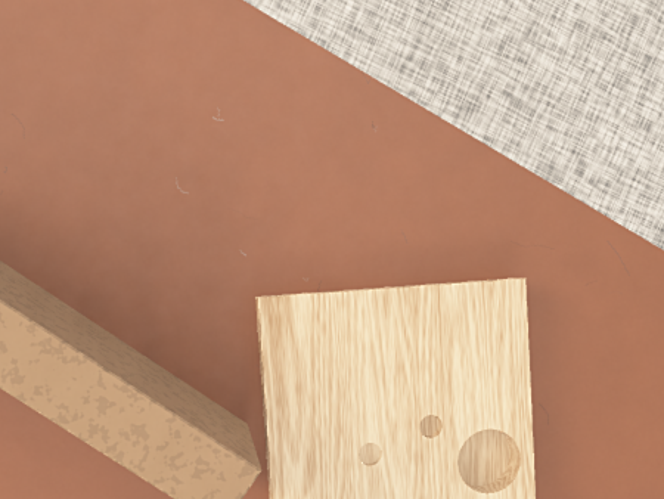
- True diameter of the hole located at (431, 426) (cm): 1.2
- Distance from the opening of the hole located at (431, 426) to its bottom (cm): 0.5
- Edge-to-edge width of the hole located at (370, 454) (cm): 1.1
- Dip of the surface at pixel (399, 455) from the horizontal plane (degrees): 0
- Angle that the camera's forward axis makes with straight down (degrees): 11
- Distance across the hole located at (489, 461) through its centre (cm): 3.2
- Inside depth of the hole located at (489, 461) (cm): 1.2
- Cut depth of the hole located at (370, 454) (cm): 0.3
